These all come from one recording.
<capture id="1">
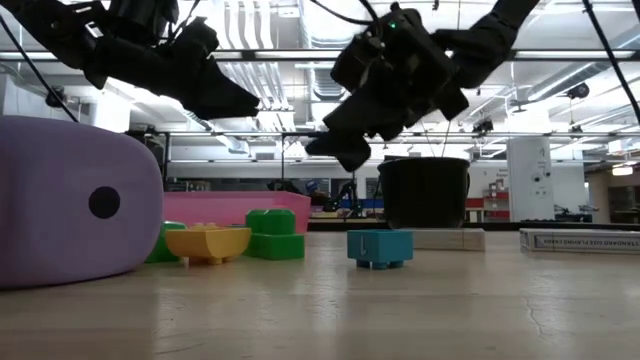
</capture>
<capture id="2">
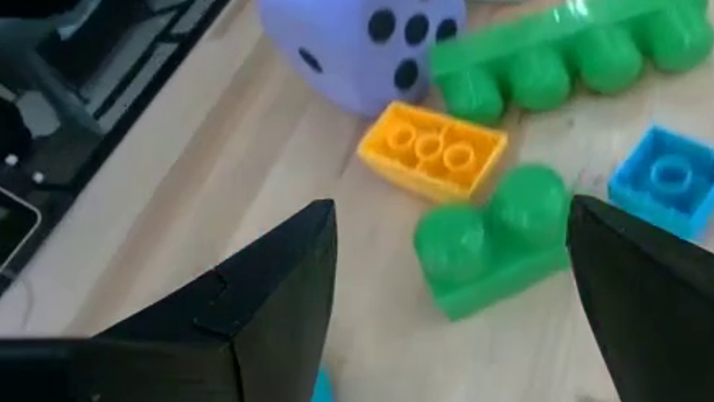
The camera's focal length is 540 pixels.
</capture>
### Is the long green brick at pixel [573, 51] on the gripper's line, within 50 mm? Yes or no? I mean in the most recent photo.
No

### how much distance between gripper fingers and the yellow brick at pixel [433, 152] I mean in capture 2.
Around 134 mm

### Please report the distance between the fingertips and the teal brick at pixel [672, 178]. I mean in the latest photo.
Around 117 mm

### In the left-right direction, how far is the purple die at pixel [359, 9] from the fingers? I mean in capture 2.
Left by 35 mm

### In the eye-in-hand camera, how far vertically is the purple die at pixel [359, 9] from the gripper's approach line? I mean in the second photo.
Up by 25 mm

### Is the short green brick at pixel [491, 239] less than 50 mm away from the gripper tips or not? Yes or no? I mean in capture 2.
No

